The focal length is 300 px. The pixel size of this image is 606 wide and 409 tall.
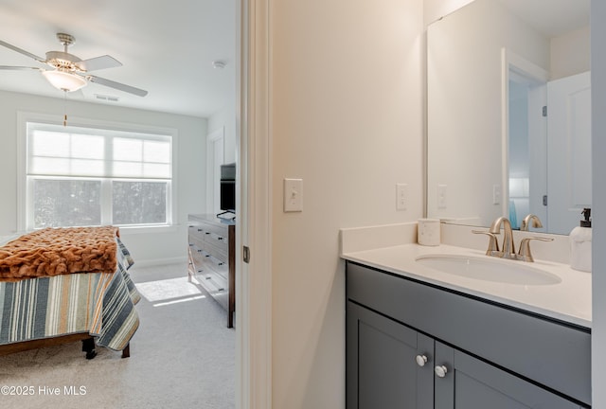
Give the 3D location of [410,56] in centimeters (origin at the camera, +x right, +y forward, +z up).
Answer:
(54, 153, 75)

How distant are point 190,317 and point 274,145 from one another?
2343mm

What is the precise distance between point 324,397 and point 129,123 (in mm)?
4721

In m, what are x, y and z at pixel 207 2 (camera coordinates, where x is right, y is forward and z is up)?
(-0.66, 2.10, 1.41)

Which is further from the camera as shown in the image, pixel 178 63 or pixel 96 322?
pixel 178 63

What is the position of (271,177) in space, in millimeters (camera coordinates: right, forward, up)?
(-112, 1061, 95)

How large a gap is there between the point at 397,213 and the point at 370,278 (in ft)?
1.50

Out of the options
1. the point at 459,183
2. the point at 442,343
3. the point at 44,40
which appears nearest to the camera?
the point at 442,343

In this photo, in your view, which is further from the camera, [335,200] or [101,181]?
[101,181]

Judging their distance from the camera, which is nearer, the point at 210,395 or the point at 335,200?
the point at 335,200

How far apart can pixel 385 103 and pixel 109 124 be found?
4.41m

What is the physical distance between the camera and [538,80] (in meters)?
1.21

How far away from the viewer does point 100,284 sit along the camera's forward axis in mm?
2084

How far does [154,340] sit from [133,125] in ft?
11.3

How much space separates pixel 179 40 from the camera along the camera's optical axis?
261 cm

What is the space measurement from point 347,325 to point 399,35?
139 cm

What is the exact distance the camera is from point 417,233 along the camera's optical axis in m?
1.57

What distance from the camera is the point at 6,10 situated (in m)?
2.18

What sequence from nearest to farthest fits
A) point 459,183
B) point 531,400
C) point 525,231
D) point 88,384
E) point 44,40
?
point 531,400
point 525,231
point 459,183
point 88,384
point 44,40

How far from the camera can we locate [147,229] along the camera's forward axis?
4.68m

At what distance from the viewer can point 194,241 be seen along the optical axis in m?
3.57

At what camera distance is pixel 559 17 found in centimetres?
114

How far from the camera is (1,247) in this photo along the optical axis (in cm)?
221
